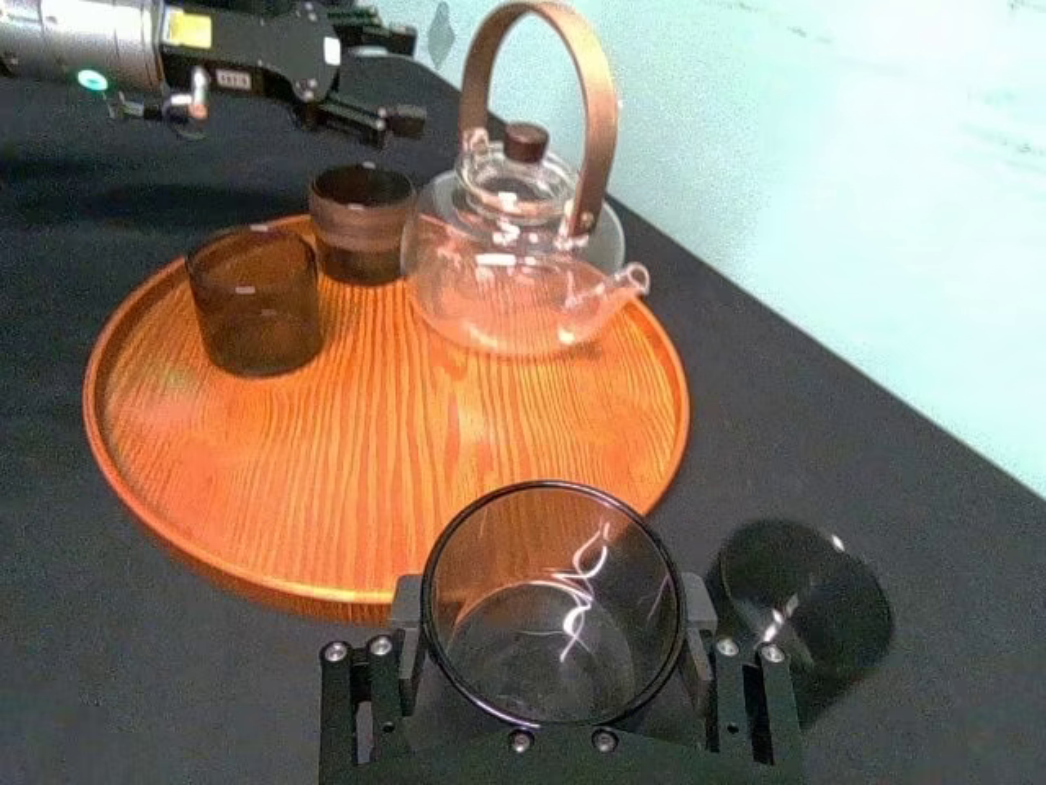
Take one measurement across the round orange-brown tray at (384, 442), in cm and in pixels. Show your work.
Real size: about 28.5 cm
Edge pixels: (83, 421), (674, 476)
Size in the image = sqrt((674 - 83)^2 + (476 - 421)^2) = 594 px
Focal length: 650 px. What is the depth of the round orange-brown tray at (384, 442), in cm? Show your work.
Distance = focal length * real size / size in the image = 650 * 28.5 / 594 = 31.2 cm
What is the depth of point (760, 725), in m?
0.143
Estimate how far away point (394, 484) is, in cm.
31.6
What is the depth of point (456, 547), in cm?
18.3
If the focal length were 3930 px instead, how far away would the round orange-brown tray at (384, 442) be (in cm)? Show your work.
Distance = focal length * real size / size in the image = 3930 * 28.5 / 594 = 188.6 cm
